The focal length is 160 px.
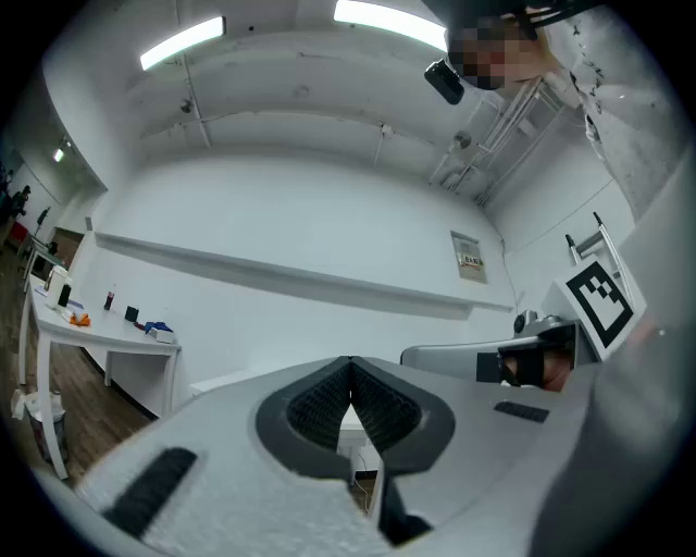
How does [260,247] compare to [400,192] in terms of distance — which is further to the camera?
[400,192]

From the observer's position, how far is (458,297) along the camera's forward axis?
123.9 cm

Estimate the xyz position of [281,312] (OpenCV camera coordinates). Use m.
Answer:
(-0.482, 0.254, 1.108)

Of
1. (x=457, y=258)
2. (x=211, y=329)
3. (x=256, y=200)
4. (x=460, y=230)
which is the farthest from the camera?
(x=460, y=230)

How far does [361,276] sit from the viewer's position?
45.05 inches

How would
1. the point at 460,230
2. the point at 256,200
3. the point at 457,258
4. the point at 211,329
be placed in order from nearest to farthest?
1. the point at 211,329
2. the point at 256,200
3. the point at 457,258
4. the point at 460,230

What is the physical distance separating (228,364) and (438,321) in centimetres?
166.6

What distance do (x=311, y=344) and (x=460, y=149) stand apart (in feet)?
8.01

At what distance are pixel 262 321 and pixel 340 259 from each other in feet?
2.34

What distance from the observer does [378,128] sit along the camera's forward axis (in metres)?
1.44

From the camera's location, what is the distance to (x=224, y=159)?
1436 millimetres

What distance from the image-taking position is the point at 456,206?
1.77 m

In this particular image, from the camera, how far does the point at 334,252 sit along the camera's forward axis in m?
1.18

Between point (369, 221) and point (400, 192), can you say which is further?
point (400, 192)

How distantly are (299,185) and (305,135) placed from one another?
2.763ft

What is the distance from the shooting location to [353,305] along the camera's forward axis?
1225mm

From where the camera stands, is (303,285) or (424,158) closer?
(303,285)

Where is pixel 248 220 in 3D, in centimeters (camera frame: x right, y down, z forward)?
(-80.6, -46.0, 116.4)

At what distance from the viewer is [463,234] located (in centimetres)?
157.8

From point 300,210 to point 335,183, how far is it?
50.6 cm

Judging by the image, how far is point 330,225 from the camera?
1273mm

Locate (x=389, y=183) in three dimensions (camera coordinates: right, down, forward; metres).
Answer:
(0.459, -1.050, 1.657)

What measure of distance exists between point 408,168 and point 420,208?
70.5cm
